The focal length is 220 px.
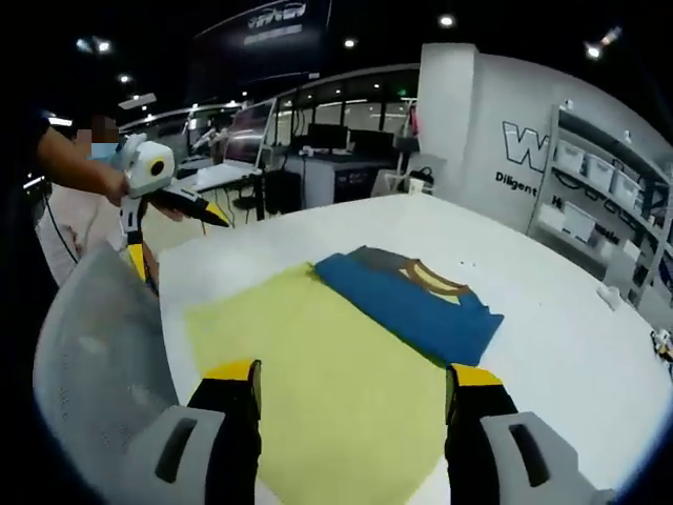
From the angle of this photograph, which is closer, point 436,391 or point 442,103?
point 436,391

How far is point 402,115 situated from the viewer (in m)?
2.91

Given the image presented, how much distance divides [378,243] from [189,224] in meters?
2.91

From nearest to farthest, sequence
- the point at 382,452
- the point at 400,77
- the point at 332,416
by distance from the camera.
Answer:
1. the point at 382,452
2. the point at 332,416
3. the point at 400,77

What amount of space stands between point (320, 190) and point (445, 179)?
1413mm

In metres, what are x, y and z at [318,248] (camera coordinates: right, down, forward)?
(-0.067, -0.030, 0.483)

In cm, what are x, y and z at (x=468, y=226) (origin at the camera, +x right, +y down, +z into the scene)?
(44.1, -13.3, 73.0)

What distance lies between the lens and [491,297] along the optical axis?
14.93 inches

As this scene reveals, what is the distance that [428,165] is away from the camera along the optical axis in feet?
6.97

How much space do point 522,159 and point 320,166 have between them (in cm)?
225.0

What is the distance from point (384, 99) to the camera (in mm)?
2987

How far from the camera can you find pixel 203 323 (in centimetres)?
26.6

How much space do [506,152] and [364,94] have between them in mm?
2746

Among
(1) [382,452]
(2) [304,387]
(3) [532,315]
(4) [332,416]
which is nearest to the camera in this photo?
(1) [382,452]

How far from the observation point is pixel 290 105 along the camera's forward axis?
4603mm

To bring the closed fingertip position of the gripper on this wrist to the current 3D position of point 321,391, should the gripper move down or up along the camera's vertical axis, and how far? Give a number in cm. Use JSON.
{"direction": "down", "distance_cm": 8.5}

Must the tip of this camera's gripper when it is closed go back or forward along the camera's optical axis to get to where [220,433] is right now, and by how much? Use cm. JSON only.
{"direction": "back", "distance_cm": 8.1}

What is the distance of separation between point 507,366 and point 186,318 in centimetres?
48.7

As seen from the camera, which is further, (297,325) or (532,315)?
(532,315)

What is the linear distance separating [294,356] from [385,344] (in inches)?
4.62

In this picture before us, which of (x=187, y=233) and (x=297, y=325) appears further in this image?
(x=187, y=233)

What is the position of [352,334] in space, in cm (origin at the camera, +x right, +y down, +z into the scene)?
(0.5, 9.6, 28.9)

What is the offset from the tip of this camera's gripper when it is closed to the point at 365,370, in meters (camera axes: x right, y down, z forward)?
(0.008, 0.072, 0.113)

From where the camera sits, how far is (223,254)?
433 millimetres

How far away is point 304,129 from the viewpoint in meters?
4.60

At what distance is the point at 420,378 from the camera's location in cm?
23.2

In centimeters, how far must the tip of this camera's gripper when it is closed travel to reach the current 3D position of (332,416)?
12.1
